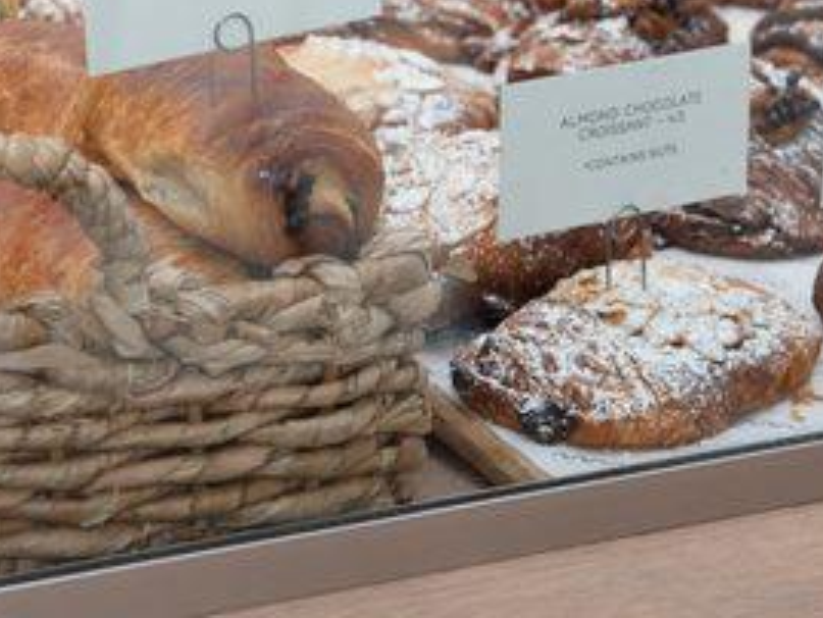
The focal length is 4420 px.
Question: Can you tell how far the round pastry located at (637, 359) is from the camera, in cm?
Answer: Estimated at 131.7 cm.

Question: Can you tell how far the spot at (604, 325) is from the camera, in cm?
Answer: Estimated at 133.2 cm.

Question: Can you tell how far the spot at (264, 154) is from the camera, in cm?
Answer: Estimated at 128.2 cm.

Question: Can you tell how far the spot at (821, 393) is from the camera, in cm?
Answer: Estimated at 134.9 cm.

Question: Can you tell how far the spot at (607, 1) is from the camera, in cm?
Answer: Estimated at 156.8 cm.

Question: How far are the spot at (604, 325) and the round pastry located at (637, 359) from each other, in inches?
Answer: That's roughly 0.8 in.

